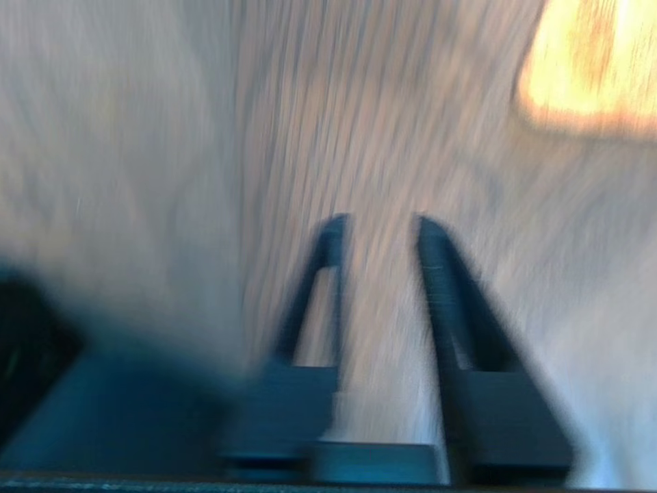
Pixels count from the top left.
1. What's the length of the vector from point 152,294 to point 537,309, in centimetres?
The Euclidean distance from point 152,294 to point 537,309 measures 30.0 centimetres.
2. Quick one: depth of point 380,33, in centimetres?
The range from the camera to point 380,33 is 19.4 centimetres.
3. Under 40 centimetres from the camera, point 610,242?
Yep.
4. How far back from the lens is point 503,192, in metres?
The range from the camera to point 503,192 is 0.241 metres.
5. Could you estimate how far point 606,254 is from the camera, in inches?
In camera coordinates, point 606,254 has a depth of 10.2 inches.
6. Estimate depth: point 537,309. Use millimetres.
The distance from the camera to point 537,309 is 303 millimetres.
